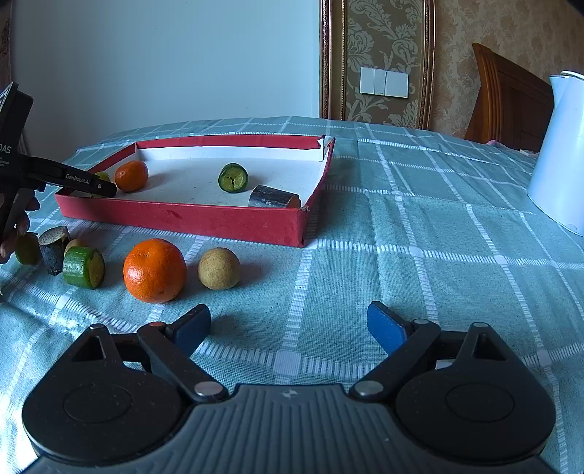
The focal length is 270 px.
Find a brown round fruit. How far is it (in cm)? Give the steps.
Location: (219, 265)
Edge pixels: (219, 247), (219, 289)
Span in pixels = 289 - 247 = 42 px
Physical span: about 2.7 cm
Distance from the camera = focal length * physical span / span in pixels = 270 * 2.7 / 42 = 17.4 cm
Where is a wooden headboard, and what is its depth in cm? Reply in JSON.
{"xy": [510, 124], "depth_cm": 75.9}
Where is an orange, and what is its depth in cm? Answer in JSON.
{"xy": [155, 267], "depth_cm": 15.3}
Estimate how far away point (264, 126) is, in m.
0.54
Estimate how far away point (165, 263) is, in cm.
15.7
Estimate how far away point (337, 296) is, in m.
0.17
